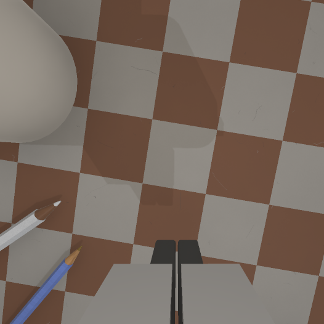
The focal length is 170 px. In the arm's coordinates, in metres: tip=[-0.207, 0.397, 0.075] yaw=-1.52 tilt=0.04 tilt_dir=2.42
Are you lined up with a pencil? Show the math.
Pencil: pixel (42, 292)
Spot straight below the gripper: (178, 225)
Error right in the image: about -0.092 m
Error up in the image: about -0.044 m
Image right, in the arm's axes = (cos(yaw), sin(yaw)) = (cos(-1.52), sin(-1.52)) = (0.051, -0.999)
Image up, in the arm's axes = (-sin(yaw), cos(yaw)) = (0.999, 0.051)
Move = error right * image right + error up * image up = -0.092 * (0.051, -0.999) + (-0.044) * (0.999, 0.051) = (-0.049, 0.090) m
New position = tip + move = (-0.207, 0.397) + (-0.049, 0.090) = (-0.256, 0.487) m
Length of the move = sqrt((-0.049)^2 + 0.090^2) = 0.102 m
Lined up (within 0.02 m)? 0.102 >= 0.02, so no
